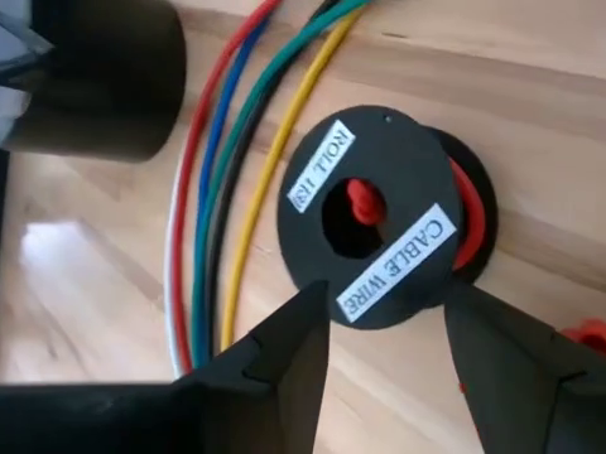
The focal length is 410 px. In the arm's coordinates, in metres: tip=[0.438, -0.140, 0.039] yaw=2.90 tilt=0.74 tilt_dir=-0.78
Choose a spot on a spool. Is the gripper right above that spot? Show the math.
Spool: at (388, 199)
Where the gripper would land: (402, 290)
Error right in the image ≈ -0.004 m
Error up in the image ≈ 0.026 m
Image right, in the arm's axes = (cos(yaw), sin(yaw)) = (cos(2.90), sin(2.90)) = (-0.971, 0.239)
Image up, in the arm's axes = (-sin(yaw), cos(yaw)) = (-0.239, -0.971)
Move = error right · image right + error up · image up = -0.004 · (-0.971, 0.239) + 0.026 · (-0.239, -0.971) = (-0.002, -0.026) m
Target = tip + move = (0.438, -0.140) + (-0.002, -0.026) = (0.436, -0.166) m
Distance to move = √((-0.002)² + (-0.026)²) = 0.026 m
Lined up (within 0.02 m)? 0.026 ≥ 0.02, so no
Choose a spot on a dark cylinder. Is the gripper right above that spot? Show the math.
Dark cylinder: at (102, 95)
Where the gripper would land: (402, 290)
Error right in the image ≈ -0.155 m
Error up in the image ≈ 0.080 m
Image right, in the arm's axes = (cos(yaw), sin(yaw)) = (cos(2.90), sin(2.90)) = (-0.971, 0.239)
Image up, in the arm's axes = (-sin(yaw), cos(yaw)) = (-0.239, -0.971)
Move = error right · image right + error up · image up = -0.155 · (-0.971, 0.239) + 0.080 · (-0.239, -0.971) = (0.131, -0.115) m
Target = tip + move = (0.438, -0.140) + (0.131, -0.115) = (0.569, -0.255) m
Distance to move = √(0.131² + (-0.115)²) = 0.174 m
Lined up (within 0.02 m)? 0.174 ≥ 0.02, so no
